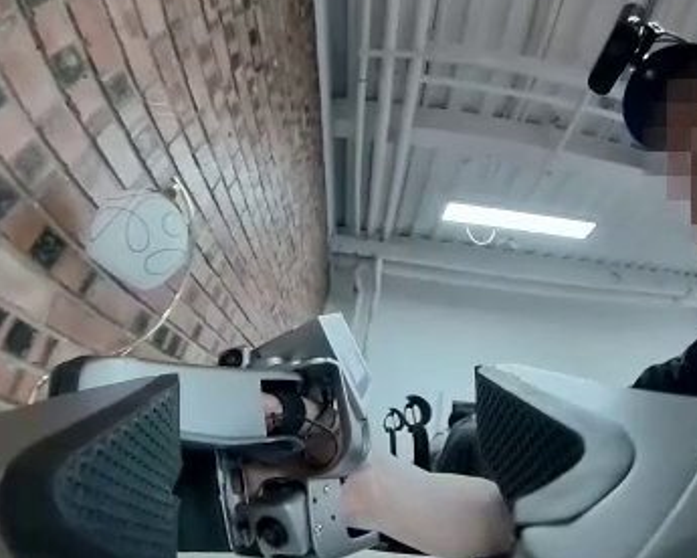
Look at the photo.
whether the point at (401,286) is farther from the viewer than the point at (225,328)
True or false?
true
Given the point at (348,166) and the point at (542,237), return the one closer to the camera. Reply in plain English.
The point at (348,166) sits closer.
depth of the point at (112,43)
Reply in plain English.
Approximately 0.28 m.
